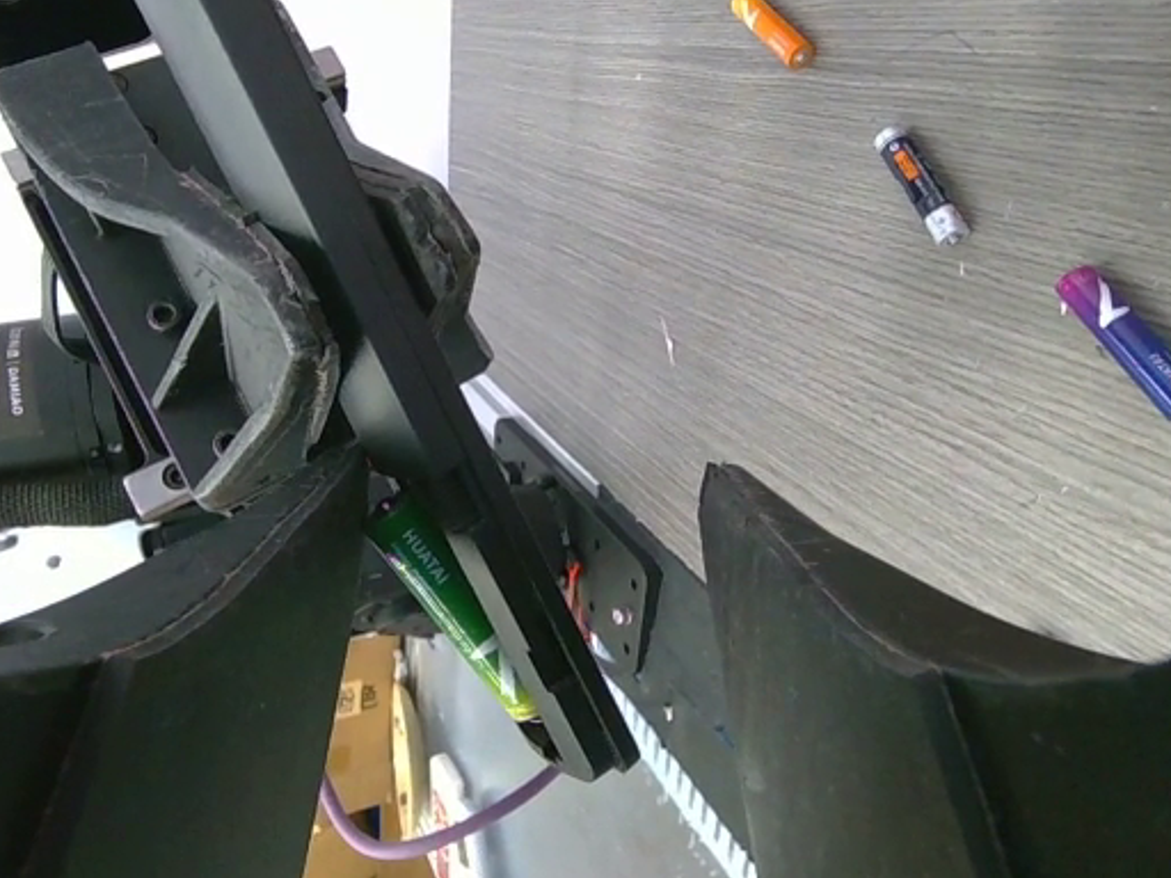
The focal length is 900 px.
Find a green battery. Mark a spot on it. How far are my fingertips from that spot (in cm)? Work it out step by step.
Where the fingertips would meet: at (533, 473), depth ≈ 14.9 cm
Green battery: at (437, 584), depth ≈ 14.2 cm
Ahead = object depth − fingertip depth = 14.2 − 14.9 = -0.7 cm
Right of the fingertips ≈ -1.5 cm
Down from the fingertips ≈ 1.7 cm
Straight-line distance = √(ahead² + right² + down²) = √((-0.7)² + (-1.5)² + 1.7²) = 2.4 cm
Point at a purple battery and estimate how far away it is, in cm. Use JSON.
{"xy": [1130, 341], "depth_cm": 21.4}
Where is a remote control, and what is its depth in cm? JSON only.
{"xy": [239, 46], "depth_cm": 11.1}
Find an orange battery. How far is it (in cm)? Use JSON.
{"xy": [774, 26], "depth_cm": 31.7}
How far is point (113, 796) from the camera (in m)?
0.06
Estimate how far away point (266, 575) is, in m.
0.09
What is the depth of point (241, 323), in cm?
13.9
